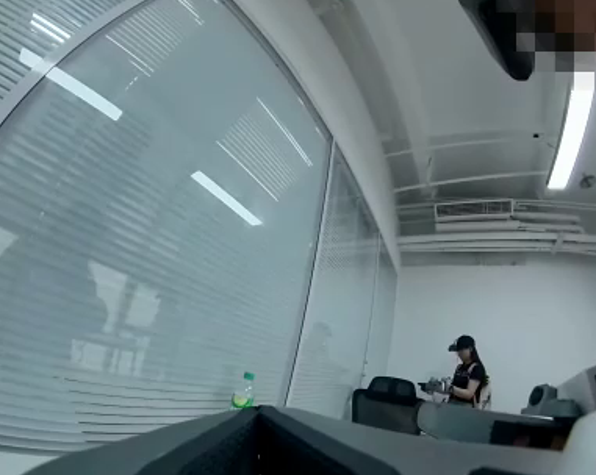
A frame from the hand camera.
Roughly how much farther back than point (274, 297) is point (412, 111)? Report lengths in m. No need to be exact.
1.36 m
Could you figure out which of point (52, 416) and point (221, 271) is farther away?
Point (221, 271)
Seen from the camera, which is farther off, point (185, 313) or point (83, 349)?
Point (185, 313)
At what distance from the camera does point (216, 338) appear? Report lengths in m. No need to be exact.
0.59 m
